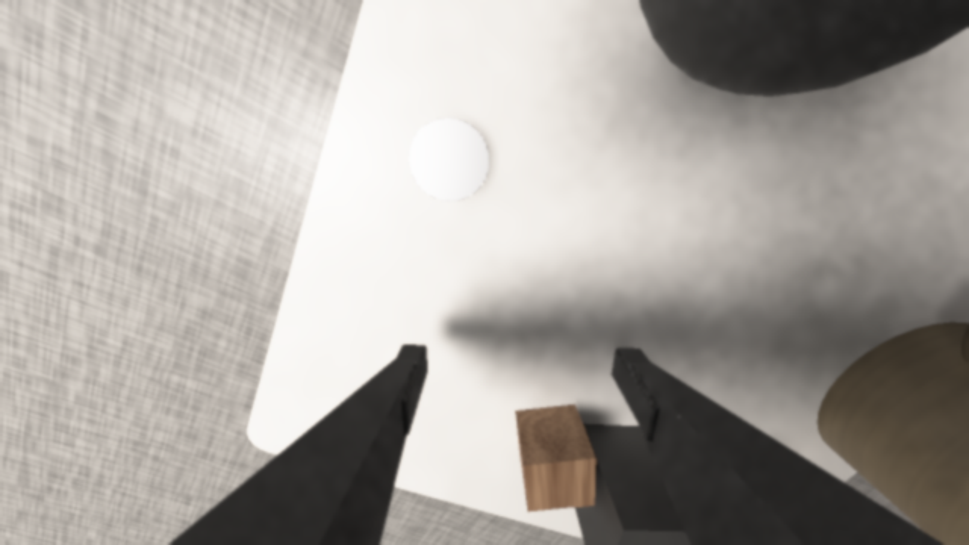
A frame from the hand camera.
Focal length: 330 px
Operator: Say whether the arm needs to shift left or right to align with the block @ (x=554, y=457).
Robot: right
Operator: Before grasping the surface at (x=894, y=403), should you move the gripper right? (Y/N)
Robot: Y
Operator: What distance lies between the surface at (x=483, y=135) and the tips of the gripper?
Robot: 0.073 metres
Operator: Current distance from fingertips to the surface at (x=61, y=241)?
Robot: 0.160 metres
Operator: Estimate the camera's range to the block @ (x=554, y=457).
Robot: 0.124 metres
Operator: Camera frame question: should the TCP go up or down to point at the block @ (x=554, y=457)?
Robot: down
